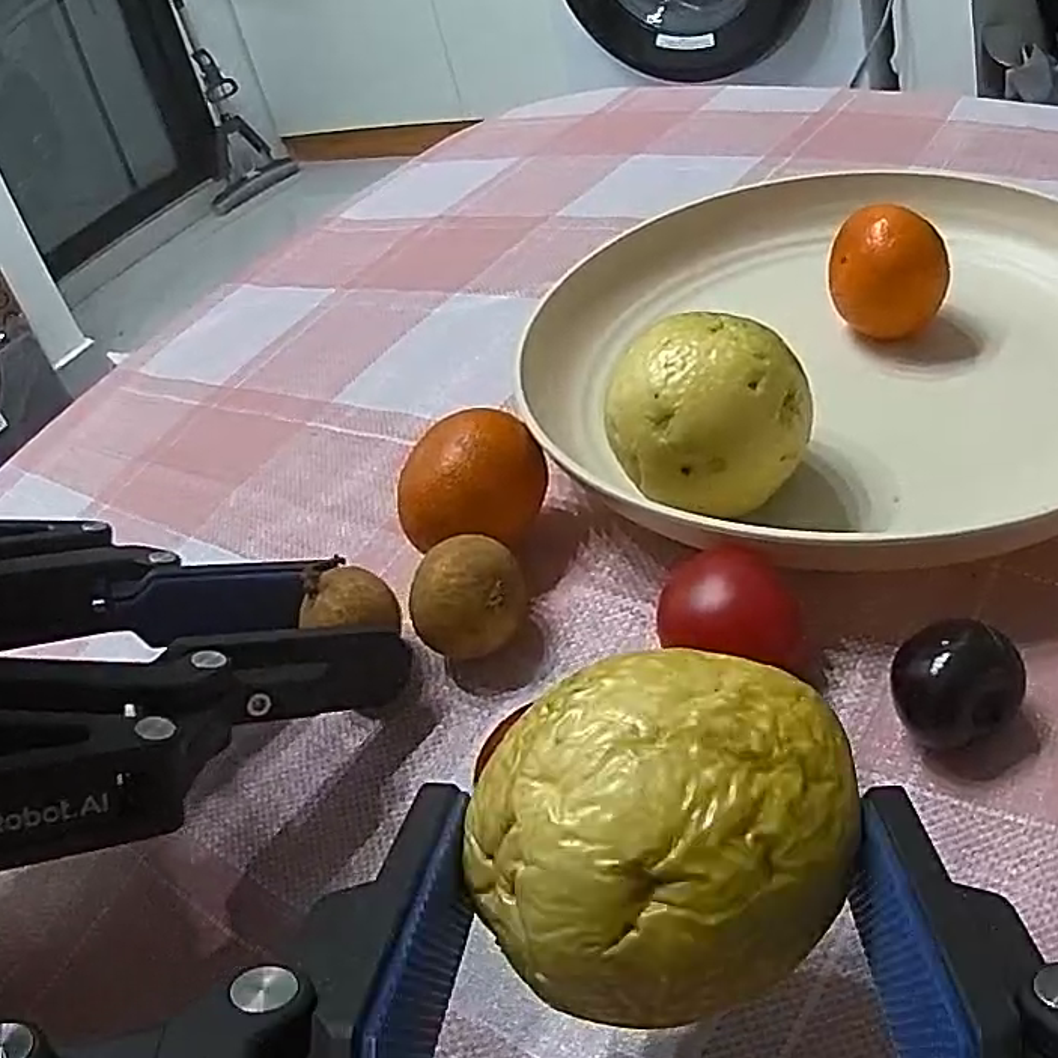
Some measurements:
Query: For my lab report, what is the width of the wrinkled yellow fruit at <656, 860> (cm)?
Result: 4.5 cm
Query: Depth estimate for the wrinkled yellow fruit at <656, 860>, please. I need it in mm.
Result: 93 mm
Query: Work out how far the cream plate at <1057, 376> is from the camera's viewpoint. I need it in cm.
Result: 24.1 cm
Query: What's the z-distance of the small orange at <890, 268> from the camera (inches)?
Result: 9.6 in
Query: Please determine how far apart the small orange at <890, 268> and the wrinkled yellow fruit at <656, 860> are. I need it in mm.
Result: 204 mm
